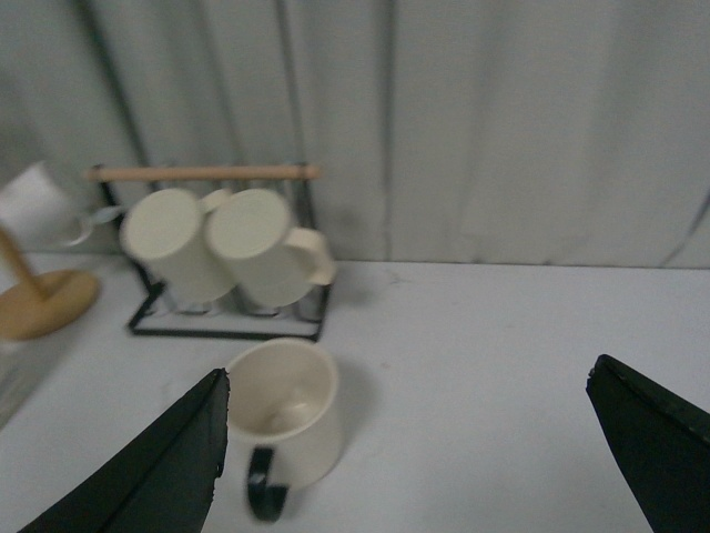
Which of the cup at (286, 412) and point (328, 215) is the camera farther from? Return JSON.
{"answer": "point (328, 215)"}
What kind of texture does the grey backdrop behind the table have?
Vertical folds or creases
Tell me how far into the scene point (424, 187) sits, measured from the camera. [cm] Return JSON.
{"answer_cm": 48.8}
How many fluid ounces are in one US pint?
16 fluid ounces
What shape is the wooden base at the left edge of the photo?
Round, like a disc
Depth to point (264, 168), please. [cm] Return JSON.
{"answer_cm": 43.3}
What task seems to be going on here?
The gripper seems to be handling mugs, perhaps to put them on a rack.
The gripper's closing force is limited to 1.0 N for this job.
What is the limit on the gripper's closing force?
The closing force is limited to 1.0 N.
